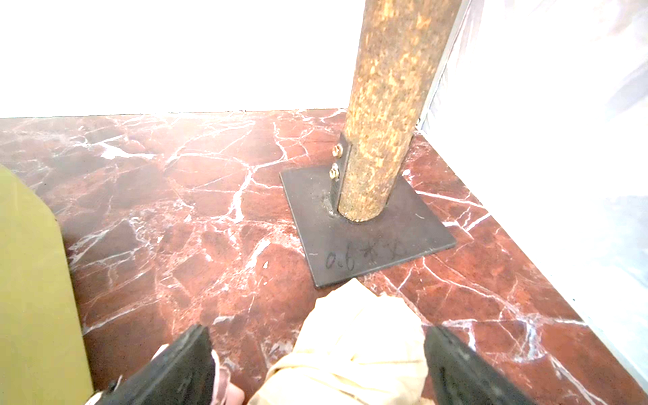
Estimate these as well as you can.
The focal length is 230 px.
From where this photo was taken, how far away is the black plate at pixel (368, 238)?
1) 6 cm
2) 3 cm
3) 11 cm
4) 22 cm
4) 22 cm
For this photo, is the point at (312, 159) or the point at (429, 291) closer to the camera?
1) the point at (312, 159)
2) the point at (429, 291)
2) the point at (429, 291)
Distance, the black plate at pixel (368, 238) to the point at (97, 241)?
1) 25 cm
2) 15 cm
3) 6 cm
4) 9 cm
1) 25 cm
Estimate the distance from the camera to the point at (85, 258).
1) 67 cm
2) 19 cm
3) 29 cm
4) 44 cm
2) 19 cm
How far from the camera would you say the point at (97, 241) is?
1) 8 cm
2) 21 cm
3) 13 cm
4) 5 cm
2) 21 cm
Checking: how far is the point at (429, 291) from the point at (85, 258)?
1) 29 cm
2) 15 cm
1) 29 cm
